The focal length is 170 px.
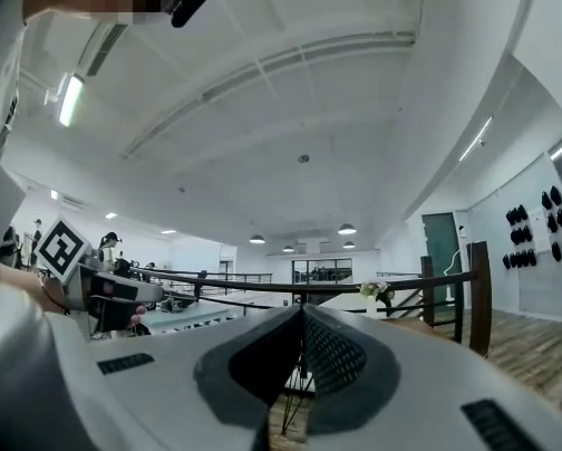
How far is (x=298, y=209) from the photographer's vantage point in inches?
216.91

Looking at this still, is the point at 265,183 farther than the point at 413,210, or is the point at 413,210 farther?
the point at 265,183

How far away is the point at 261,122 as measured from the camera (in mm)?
2631

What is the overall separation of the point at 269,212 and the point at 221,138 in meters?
3.082

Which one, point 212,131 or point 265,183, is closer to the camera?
point 212,131

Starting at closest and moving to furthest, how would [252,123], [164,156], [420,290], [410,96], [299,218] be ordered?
[410,96], [420,290], [252,123], [164,156], [299,218]

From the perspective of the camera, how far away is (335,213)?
5.630 m

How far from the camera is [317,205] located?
5.238 m

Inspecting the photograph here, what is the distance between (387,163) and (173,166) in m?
4.930

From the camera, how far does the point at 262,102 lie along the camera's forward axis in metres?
2.266

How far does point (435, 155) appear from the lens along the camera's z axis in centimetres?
130.5

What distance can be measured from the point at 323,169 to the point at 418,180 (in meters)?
2.121

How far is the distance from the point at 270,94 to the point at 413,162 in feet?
7.657

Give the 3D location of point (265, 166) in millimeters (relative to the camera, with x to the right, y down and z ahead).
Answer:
(-355, -1309, 3676)

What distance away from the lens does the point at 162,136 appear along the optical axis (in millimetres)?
2762

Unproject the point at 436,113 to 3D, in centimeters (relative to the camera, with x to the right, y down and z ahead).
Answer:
(153.1, -115.3, 107.3)

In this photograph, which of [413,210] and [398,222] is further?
[398,222]

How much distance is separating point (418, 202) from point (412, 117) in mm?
1305

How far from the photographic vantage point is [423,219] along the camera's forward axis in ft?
10.041

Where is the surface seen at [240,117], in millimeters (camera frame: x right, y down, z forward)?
(-724, -1794, 2544)

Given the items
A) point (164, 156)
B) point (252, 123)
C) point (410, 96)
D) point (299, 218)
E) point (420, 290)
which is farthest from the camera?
point (299, 218)

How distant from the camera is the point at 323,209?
5.421m

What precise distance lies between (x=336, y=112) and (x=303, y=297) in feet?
8.920
